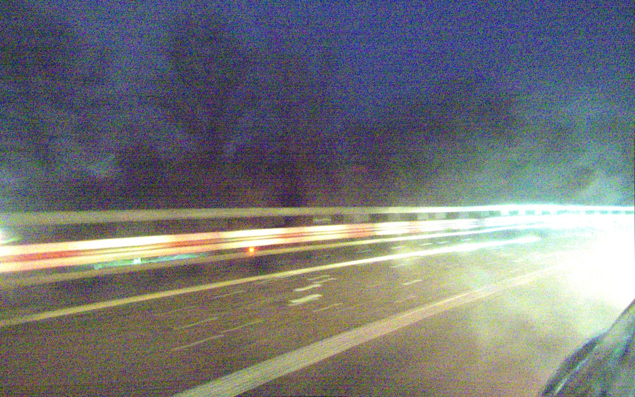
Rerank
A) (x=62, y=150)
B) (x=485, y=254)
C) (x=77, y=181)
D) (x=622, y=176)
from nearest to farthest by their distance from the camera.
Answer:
1. (x=485, y=254)
2. (x=77, y=181)
3. (x=62, y=150)
4. (x=622, y=176)

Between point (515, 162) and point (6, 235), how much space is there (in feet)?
105

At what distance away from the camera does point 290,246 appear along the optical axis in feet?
22.4

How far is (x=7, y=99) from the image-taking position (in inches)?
676

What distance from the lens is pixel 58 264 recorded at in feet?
14.4

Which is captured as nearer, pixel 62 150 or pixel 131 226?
pixel 131 226

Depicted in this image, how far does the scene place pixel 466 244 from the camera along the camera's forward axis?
32.7 feet

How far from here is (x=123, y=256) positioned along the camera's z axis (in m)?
4.83

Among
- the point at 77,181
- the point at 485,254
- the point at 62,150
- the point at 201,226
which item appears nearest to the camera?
the point at 201,226

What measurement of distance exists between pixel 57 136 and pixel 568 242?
78.3ft

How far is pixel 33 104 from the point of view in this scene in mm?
17717

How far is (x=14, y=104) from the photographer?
1745cm

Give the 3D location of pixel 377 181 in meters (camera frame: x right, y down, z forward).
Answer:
(5.96, -1.21, 30.25)

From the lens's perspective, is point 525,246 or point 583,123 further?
point 583,123

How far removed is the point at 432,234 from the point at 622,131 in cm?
2803

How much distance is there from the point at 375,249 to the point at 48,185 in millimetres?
19694

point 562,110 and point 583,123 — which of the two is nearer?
point 562,110

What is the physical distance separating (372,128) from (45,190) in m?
23.6

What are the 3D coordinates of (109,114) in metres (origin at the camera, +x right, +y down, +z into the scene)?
(-14.41, -5.48, 23.27)

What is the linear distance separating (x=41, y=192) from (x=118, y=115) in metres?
7.41

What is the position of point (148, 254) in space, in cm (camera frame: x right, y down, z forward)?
(-255, 88, 507)

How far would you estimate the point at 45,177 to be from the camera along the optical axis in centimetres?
1863

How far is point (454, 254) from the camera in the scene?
8653mm
